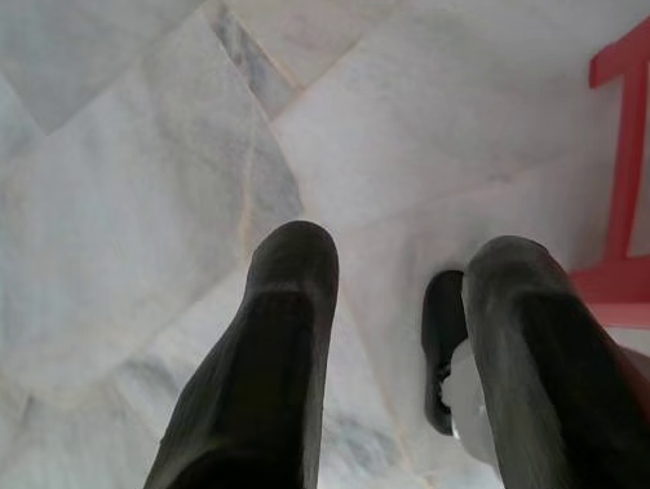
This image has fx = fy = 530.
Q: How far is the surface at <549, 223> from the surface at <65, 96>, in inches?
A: 26.9 inches
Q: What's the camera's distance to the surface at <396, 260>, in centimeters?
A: 65.9 centimeters
